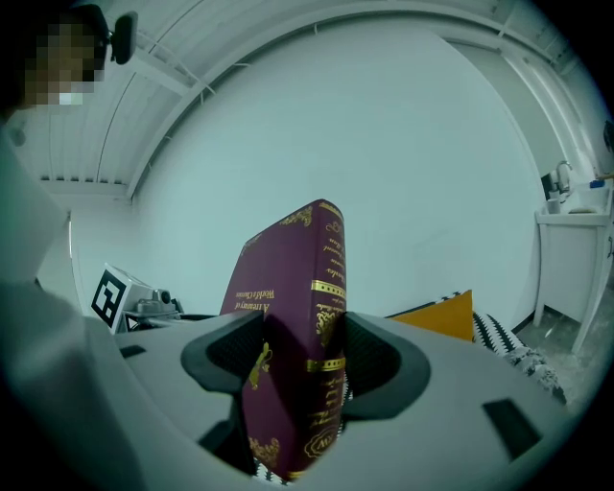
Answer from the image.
1. Could you figure out which of the spot at pixel [200, 287] and the spot at pixel [298, 141] is farther away?
The spot at pixel [200, 287].
2. The spot at pixel [254, 159] is how far from the camera?
74.0 cm.
3. Distance of the spot at pixel [360, 116] from camera < 31 cm? True or false?
False.
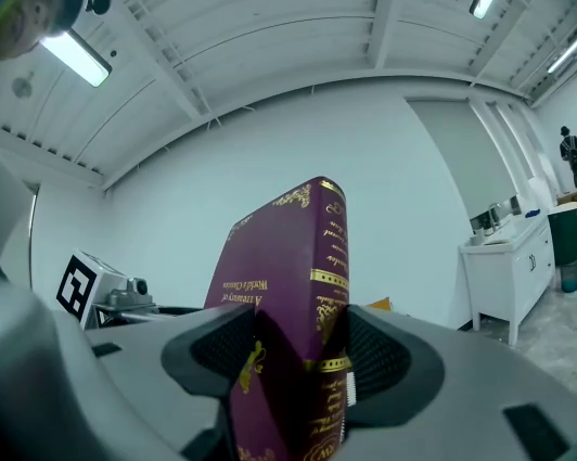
4. The spot at pixel [415, 233] is how far from the camera?
107.2 cm.
5. Distance of the spot at pixel [373, 126] from camera < 200 cm? True or false?
True.
